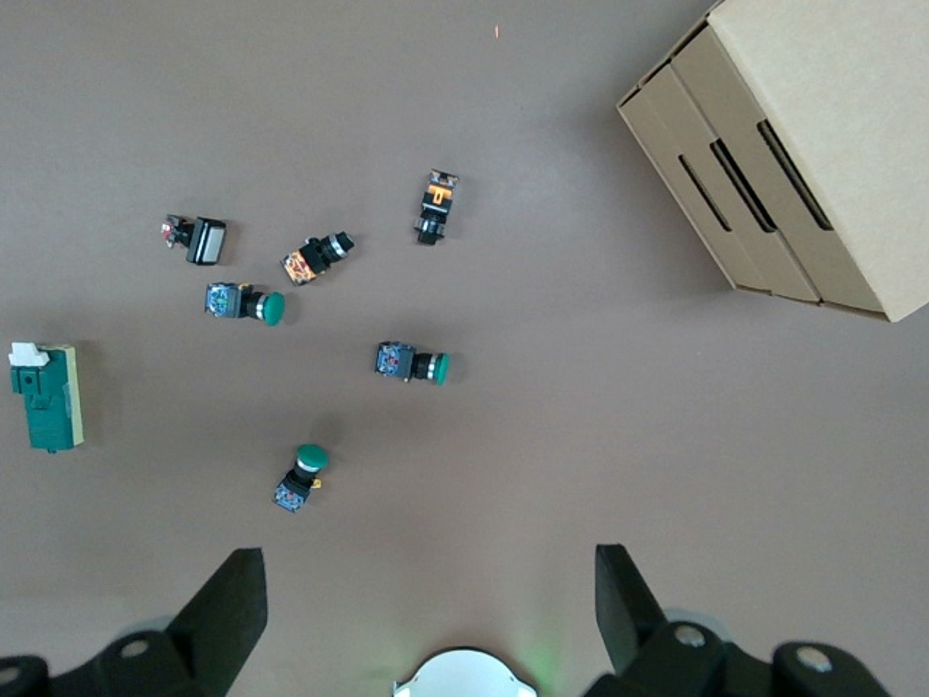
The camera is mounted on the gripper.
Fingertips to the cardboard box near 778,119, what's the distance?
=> 35.5 cm from the fingertips.
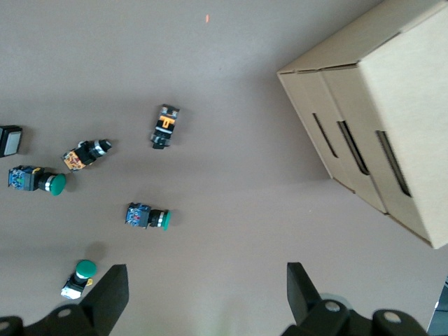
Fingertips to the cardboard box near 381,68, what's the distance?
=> 22.8 cm from the fingertips.
